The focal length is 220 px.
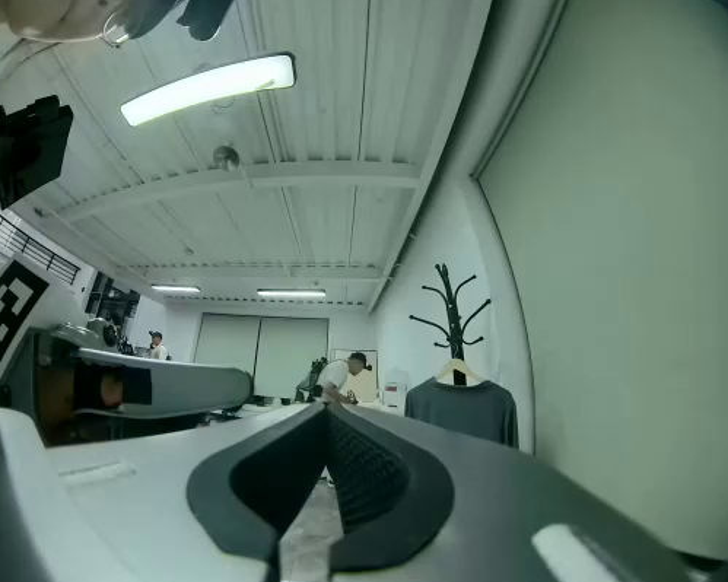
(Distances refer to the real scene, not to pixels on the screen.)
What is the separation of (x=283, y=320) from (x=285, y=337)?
0.41m

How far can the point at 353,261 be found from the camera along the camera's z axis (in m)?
3.42

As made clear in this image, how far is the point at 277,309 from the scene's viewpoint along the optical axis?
15.687 ft

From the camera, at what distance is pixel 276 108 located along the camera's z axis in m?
1.25

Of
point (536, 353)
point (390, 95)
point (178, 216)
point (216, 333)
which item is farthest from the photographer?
point (216, 333)

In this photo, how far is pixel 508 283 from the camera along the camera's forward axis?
1201 millimetres

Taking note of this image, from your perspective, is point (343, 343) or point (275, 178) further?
point (343, 343)

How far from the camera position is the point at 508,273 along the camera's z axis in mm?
1226

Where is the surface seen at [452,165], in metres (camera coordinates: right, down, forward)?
(0.695, -0.952, 1.524)

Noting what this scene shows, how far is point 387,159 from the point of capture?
5.794 ft

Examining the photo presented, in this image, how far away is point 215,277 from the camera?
3297mm

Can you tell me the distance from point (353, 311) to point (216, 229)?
3.32 metres

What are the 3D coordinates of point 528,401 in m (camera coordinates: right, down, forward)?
(0.879, 0.569, 0.961)

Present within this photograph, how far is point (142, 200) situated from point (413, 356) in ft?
11.29

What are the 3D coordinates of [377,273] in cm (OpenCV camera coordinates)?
(21.6, -28.6, 359.1)

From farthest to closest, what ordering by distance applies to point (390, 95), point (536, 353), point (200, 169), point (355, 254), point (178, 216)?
point (355, 254) → point (178, 216) → point (200, 169) → point (390, 95) → point (536, 353)

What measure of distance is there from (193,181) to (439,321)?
2558 mm

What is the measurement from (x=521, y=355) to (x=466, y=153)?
1333mm

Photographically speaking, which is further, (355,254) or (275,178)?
(355,254)

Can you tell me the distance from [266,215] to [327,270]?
4.655ft

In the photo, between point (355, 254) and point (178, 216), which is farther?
point (355, 254)

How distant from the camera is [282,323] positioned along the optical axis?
4.79 meters

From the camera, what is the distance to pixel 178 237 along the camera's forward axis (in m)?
2.45
